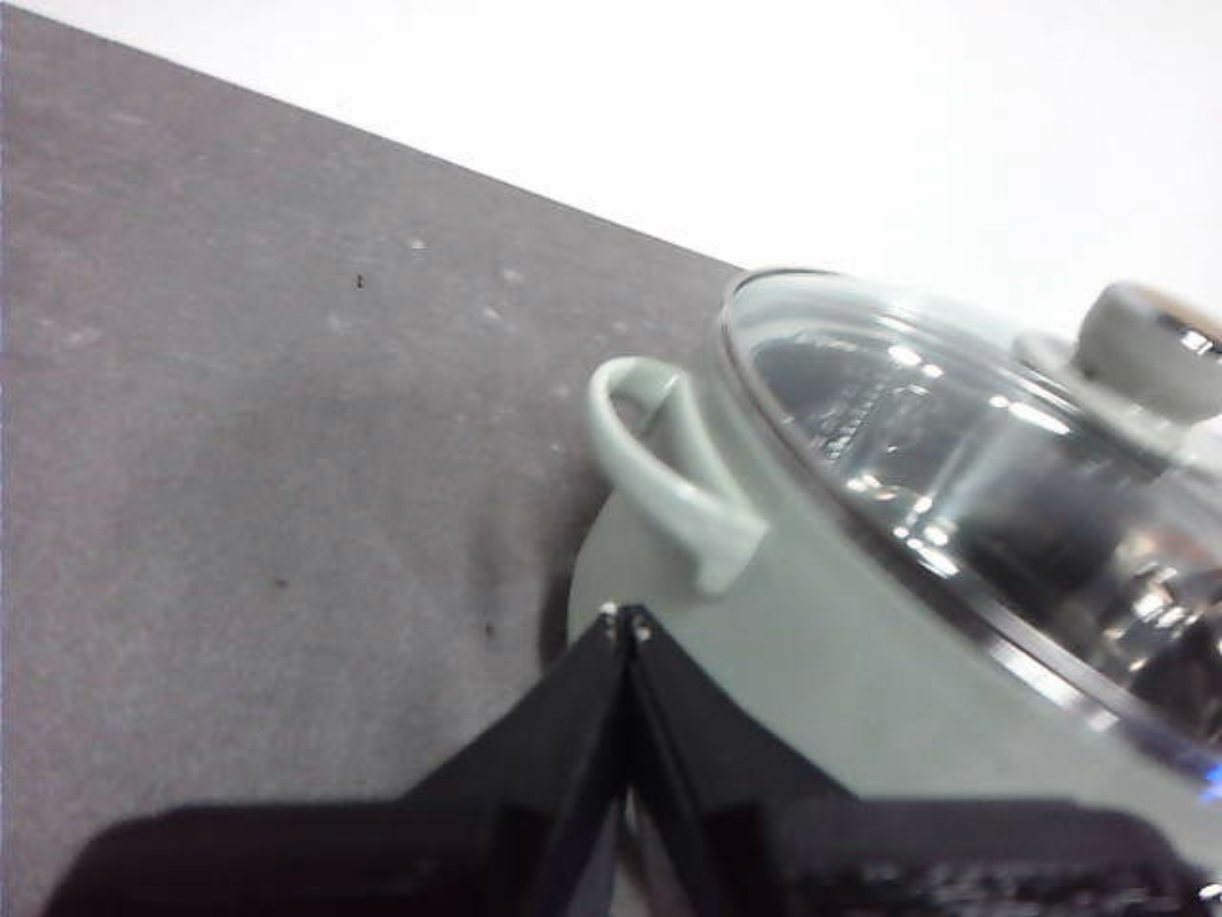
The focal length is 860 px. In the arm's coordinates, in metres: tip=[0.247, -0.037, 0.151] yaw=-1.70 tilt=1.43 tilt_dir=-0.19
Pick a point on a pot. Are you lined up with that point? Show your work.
Pot: at (825, 539)
Where the gripper would land if lowered vertically: below the picture
Error right in the picture ~ 0.050 m
Error up in the picture ~ 0.059 m
Picture right, in the arm's axes = (cos(yaw), sin(yaw)) = (cos(-1.70), sin(-1.70)) = (-0.129, -0.992)
Picture up, in the arm's axes = (-sin(yaw), cos(yaw)) = (0.992, -0.129)
Move = error right * picture right + error up * picture up = 0.050 * (-0.129, -0.992) + 0.059 * (0.992, -0.129) = (0.052, -0.057) m
Goal = tip + move = (0.247, -0.037) + (0.052, -0.057) = (0.299, -0.094) m
Length of the move = sqrt(0.052**2 + (-0.057)**2) = 0.077 m
Lined up (within 0.02 m)? 0.077 >= 0.02, so no
